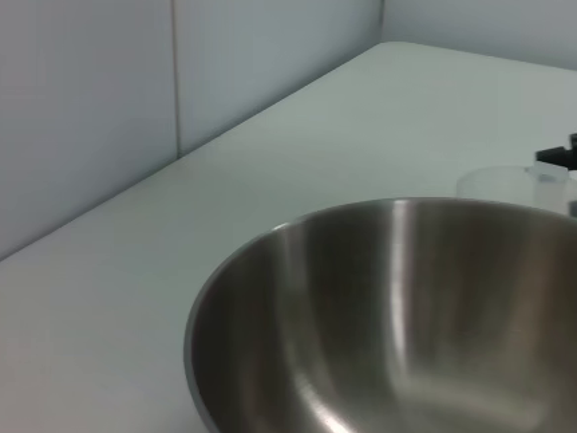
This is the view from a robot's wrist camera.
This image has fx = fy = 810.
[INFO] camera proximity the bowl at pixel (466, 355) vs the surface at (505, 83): the bowl at pixel (466, 355)
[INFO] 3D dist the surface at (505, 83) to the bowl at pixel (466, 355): 456 mm
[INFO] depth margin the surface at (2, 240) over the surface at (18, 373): 90 mm
